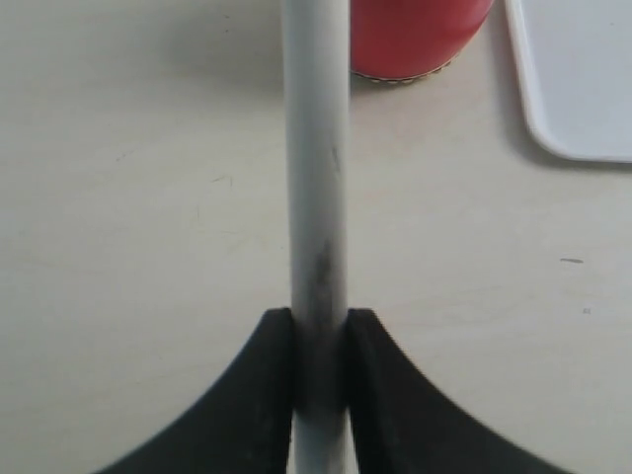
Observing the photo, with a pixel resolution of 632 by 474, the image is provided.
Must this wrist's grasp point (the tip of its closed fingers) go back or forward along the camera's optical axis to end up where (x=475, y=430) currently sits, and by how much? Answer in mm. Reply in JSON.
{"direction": "back", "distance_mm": 51}

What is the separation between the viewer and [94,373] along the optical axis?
281 millimetres

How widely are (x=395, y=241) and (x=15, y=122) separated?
0.291 m

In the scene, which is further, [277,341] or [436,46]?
[436,46]

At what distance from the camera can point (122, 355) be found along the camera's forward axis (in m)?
0.286

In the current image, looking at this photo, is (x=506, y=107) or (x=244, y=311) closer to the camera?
(x=244, y=311)

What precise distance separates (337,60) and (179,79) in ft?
1.028

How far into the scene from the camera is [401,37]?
319 mm

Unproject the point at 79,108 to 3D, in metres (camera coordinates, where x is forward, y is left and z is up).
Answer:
(0.369, 0.177, 0.080)

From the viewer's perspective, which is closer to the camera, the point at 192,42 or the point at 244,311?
the point at 244,311

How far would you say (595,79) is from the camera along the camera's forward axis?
37.1cm

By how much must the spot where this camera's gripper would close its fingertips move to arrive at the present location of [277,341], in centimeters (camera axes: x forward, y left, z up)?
(-2.2, 0.9, 0.7)

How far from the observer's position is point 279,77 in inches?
14.95

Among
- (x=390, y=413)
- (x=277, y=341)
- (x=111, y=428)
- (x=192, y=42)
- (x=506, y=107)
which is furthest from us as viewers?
(x=192, y=42)

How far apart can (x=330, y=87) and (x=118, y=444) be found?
24.9 cm

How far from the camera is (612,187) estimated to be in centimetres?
33.0

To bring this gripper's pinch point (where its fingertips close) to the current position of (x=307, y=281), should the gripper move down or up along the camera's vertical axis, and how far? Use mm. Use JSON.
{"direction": "up", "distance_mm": 17}

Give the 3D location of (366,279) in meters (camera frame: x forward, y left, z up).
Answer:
(0.303, -0.033, -0.041)

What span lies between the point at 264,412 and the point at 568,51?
15.90 inches

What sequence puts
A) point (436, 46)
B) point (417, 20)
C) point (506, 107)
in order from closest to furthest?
1. point (417, 20)
2. point (436, 46)
3. point (506, 107)

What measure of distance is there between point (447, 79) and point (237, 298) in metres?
0.229

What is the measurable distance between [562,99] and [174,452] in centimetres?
38.0

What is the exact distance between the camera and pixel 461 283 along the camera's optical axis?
301 mm

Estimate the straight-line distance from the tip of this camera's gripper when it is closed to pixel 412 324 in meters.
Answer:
0.183

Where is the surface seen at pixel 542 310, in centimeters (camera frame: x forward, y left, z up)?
(29.3, -13.6, -5.7)

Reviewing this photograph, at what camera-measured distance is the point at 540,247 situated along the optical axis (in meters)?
0.311

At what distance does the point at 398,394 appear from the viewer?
79mm
